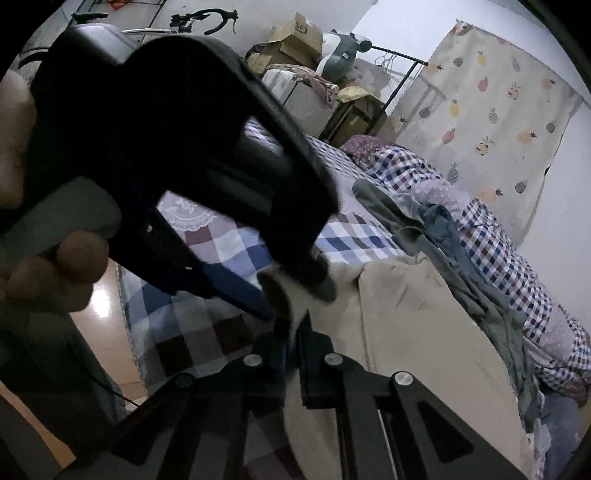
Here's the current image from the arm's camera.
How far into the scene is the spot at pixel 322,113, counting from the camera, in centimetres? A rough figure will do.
Roughly 114 centimetres from the viewpoint.
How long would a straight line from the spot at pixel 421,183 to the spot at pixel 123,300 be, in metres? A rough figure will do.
The distance is about 0.99 metres.
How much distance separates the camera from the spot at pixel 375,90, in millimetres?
Around 1271 millimetres.
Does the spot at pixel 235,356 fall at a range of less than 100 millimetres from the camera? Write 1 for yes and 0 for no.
0
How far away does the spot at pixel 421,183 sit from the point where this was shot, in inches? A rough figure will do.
Roughly 31 inches from the viewpoint.
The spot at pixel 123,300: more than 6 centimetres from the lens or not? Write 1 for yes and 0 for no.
1
